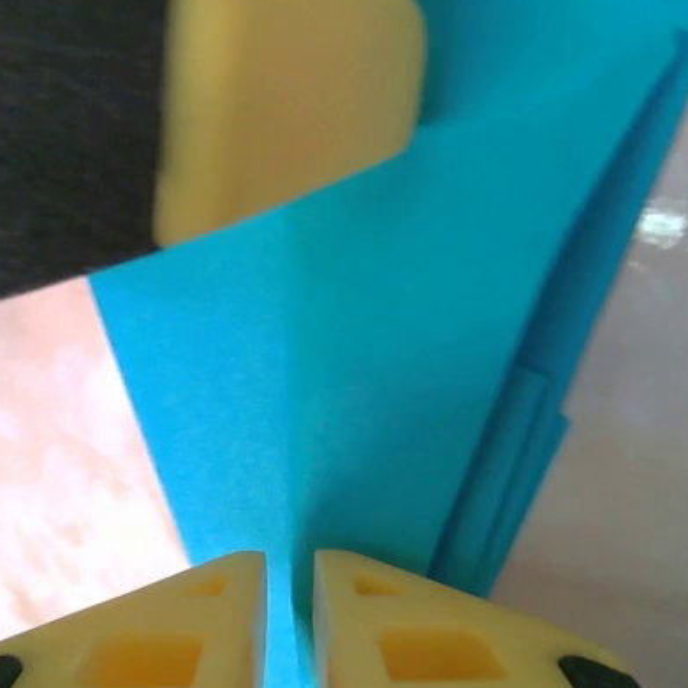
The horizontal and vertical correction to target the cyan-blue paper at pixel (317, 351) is 0.003 m to the right and 0.027 m up.
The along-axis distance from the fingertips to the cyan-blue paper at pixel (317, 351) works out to 0.017 m.
